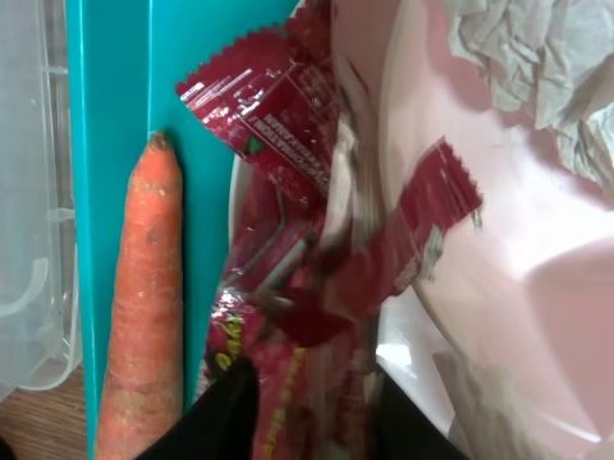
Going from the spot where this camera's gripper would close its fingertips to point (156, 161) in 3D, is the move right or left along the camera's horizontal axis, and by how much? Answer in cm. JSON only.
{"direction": "left", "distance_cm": 4.3}

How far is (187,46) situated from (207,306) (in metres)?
0.083

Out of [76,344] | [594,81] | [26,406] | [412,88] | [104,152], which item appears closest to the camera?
[594,81]

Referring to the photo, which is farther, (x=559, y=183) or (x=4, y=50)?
(x=4, y=50)

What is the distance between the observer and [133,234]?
12.3cm

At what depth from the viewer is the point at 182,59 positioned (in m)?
0.120

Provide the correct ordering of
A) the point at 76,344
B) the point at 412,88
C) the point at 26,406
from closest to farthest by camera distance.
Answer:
the point at 412,88 → the point at 76,344 → the point at 26,406

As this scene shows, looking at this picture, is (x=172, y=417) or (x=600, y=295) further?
(x=172, y=417)

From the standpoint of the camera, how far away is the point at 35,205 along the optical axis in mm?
141

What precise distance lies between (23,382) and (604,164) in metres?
0.207

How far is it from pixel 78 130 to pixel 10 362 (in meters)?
0.107

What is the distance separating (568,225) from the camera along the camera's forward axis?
0.353ft

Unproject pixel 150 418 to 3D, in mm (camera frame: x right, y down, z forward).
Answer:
(-51, 62, 136)

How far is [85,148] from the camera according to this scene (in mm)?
122

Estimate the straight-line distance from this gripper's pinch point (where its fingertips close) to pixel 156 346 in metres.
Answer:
0.060

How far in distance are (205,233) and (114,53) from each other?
5.9 centimetres

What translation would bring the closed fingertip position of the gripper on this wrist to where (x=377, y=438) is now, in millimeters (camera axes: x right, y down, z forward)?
(13, 2, -25)

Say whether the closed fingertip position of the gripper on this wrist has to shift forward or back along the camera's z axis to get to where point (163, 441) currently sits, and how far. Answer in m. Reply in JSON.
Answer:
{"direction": "back", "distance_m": 0.036}

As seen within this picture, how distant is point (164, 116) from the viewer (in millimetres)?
126

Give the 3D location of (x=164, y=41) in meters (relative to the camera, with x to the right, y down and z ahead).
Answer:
(-0.041, -0.054, 0.120)

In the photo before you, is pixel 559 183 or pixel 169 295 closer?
pixel 559 183

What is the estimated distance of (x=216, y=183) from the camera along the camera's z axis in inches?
5.13

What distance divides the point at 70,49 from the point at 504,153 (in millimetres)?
118

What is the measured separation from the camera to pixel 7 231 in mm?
147

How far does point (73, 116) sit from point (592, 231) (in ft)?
0.477

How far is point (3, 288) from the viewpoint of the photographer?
15.6cm

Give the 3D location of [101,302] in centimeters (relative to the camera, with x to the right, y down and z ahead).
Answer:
(-7.1, 2.5, 14.4)
